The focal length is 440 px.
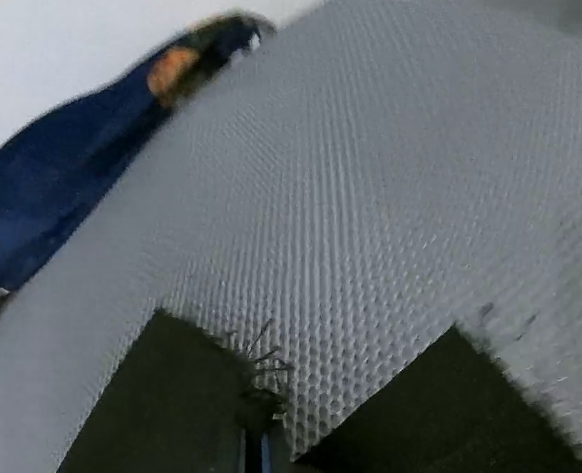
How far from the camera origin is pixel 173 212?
315 mm

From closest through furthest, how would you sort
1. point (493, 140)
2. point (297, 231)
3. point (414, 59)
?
1. point (493, 140)
2. point (297, 231)
3. point (414, 59)

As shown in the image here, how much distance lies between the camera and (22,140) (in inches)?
15.97

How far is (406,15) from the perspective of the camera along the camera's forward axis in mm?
314

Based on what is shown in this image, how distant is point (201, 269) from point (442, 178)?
147mm

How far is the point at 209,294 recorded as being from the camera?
0.24 meters

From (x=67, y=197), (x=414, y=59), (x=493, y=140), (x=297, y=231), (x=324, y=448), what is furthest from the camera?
(x=67, y=197)

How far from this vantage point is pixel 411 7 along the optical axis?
31.8 centimetres

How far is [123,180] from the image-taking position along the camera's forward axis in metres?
0.40

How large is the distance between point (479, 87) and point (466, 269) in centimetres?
12.0

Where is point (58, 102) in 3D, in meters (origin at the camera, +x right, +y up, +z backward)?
(-0.254, 0.163, -0.433)

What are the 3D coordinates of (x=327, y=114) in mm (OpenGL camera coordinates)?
(24, 81, -284)

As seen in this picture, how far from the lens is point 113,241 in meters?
0.34

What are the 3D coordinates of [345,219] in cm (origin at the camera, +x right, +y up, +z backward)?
(2.8, 0.9, -22.2)

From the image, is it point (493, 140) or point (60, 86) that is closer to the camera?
point (493, 140)

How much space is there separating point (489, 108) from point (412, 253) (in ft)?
0.32

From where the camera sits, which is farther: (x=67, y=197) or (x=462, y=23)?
(x=67, y=197)

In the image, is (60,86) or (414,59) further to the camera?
(60,86)

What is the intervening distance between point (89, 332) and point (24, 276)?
7.10 inches

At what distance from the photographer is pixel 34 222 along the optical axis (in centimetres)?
39.1

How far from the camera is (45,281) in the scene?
0.39 meters

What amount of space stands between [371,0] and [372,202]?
0.810ft

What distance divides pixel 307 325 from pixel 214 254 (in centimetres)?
8.9
